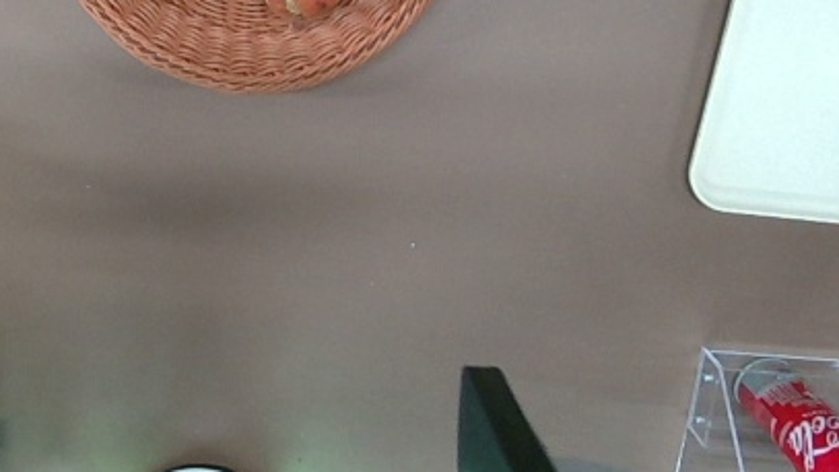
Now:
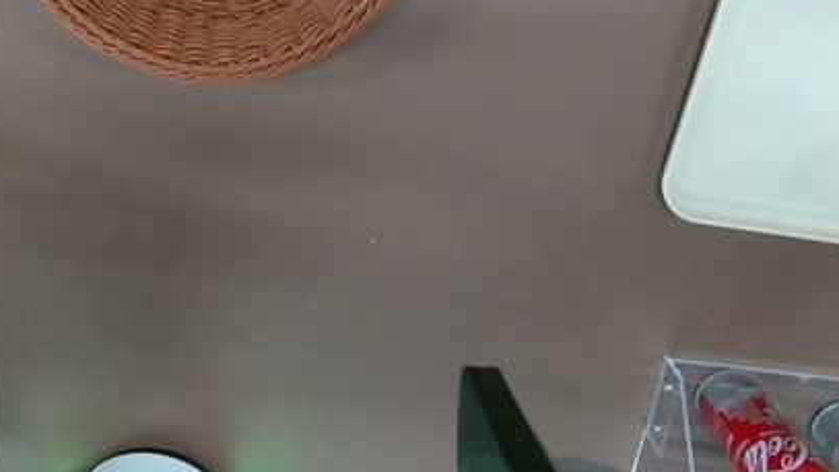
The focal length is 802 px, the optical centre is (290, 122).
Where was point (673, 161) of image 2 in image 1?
[698, 154]
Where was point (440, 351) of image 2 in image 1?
[478, 353]
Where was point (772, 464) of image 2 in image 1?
[817, 442]
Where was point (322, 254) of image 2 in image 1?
[365, 260]
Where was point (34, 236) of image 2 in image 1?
[84, 253]
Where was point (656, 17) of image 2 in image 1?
[675, 15]
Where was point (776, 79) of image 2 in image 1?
[792, 69]
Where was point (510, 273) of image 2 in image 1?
[547, 270]
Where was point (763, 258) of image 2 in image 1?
[792, 245]
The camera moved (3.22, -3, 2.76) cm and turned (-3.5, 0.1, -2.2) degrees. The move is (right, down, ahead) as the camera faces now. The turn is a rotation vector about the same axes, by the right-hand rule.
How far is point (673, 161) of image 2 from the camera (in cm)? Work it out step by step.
In image 1: (698, 154)
Lens distortion: small
With the camera's turn undone = (698, 154) rotated by (3.5, -0.1, 2.2) degrees = (695, 121)
Shift in y = 121 − 161 = -40 px
Pixels from centre = 121 − 122 = -1 px
Depth = (focal length × move down − pixels from centre × move ahead) ÷ shift = (802 × (-3) − (-1) × 2.76) ÷ (-40) = (-2406 − (-2.76)) ÷ (-40) = -2403.24 ÷ (-40) = 60.1 cm
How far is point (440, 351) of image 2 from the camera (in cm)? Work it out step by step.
In image 1: (478, 353)
Lens distortion: small
With the camera's turn undone = (478, 353) rotated by (3.5, -0.1, 2.2) degrees = (466, 308)
Shift in y = 308 − 351 = -43 px
Pixels from centre = 308 − 122 = 186 px
Depth = (focal length × move down − pixels from centre × move ahead) ÷ shift = (802 × (-3) − 186 × 2.76) ÷ (-43) = (-2406 − 513.36) ÷ (-43) = -2919.36 ÷ (-43) = 67.9 cm
